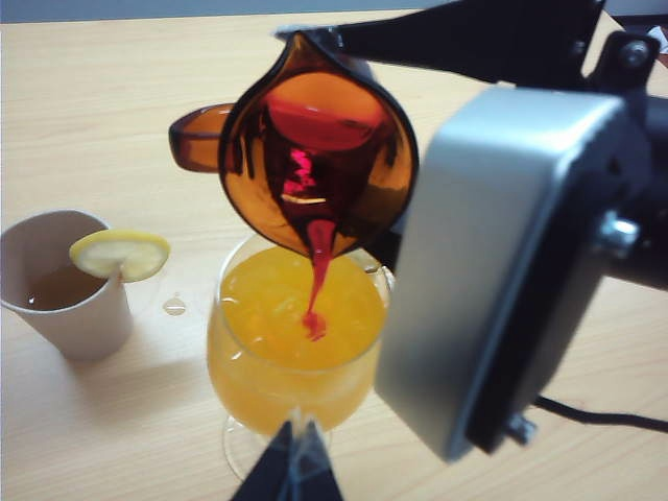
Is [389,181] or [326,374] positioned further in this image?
[326,374]

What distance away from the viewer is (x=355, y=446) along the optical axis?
338 mm

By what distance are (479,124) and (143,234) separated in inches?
9.62

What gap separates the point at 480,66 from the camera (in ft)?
0.433

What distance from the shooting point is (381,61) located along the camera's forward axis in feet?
0.460

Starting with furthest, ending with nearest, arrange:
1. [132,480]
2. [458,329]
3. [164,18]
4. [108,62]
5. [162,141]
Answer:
[164,18] → [108,62] → [162,141] → [132,480] → [458,329]

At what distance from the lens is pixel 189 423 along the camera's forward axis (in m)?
0.330

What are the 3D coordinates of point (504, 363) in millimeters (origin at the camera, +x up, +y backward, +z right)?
(-19, -80, 27)

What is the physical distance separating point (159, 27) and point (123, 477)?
0.516m

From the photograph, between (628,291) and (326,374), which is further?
(628,291)

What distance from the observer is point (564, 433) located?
1.208 ft

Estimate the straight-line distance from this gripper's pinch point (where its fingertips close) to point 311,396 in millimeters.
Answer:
80

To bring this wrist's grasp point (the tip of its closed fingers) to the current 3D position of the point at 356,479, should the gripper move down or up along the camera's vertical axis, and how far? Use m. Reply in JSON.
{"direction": "down", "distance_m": 0.118}

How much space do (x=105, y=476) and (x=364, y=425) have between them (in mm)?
174

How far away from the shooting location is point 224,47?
1.927 ft

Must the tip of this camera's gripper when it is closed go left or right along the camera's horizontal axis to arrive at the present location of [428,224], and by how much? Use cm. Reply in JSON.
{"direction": "right", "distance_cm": 2.4}

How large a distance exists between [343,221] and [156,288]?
28.1cm

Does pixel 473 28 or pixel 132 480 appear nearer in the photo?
pixel 473 28

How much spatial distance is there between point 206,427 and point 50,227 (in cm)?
16.8

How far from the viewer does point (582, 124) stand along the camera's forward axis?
0.211 ft

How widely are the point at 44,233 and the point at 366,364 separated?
246 millimetres

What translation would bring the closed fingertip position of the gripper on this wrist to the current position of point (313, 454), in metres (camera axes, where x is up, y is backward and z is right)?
(0.002, 0.010, 0.004)

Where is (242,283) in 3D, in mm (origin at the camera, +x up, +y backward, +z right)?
(-12, -186, -39)

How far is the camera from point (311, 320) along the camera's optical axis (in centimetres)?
18.1

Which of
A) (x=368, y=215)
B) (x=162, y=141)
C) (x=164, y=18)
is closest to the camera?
(x=368, y=215)

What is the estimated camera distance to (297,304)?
0.610 ft

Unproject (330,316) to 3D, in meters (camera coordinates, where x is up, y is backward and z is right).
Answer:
(-0.025, -0.183, -0.005)
